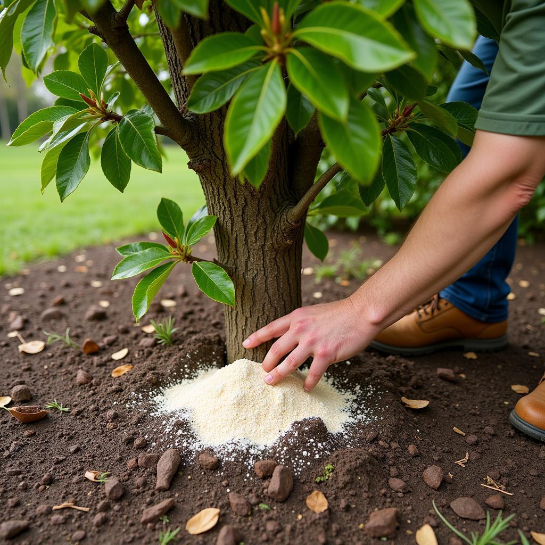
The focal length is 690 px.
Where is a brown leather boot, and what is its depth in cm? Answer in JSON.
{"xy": [440, 332], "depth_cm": 132.1}
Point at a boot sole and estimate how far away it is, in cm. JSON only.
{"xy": [443, 346], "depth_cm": 133.8}
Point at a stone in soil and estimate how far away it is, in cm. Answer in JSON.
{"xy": [167, 468], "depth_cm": 95.0}
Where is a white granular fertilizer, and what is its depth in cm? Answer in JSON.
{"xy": [251, 405], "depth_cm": 102.2}
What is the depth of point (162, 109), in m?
0.943
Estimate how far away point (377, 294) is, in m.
0.966
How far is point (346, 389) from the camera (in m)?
1.116
